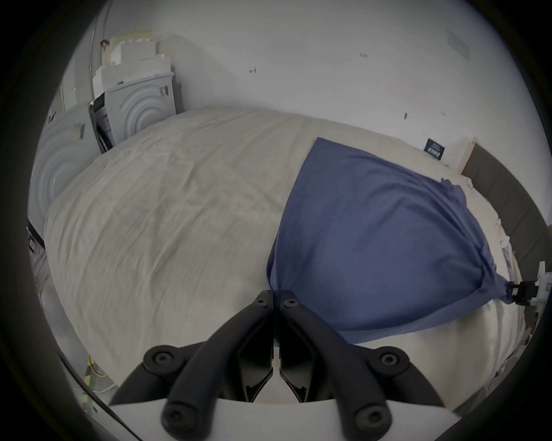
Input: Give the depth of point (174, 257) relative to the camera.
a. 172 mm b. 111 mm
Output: a. 172 mm
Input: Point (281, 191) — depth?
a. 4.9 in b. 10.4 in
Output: b. 10.4 in
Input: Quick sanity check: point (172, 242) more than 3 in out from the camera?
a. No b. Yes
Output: b. Yes
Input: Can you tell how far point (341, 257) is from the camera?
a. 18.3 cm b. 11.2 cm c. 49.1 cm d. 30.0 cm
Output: a. 18.3 cm
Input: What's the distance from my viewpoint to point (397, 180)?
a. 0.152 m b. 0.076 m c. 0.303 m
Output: c. 0.303 m
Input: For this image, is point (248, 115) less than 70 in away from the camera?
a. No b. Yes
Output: b. Yes
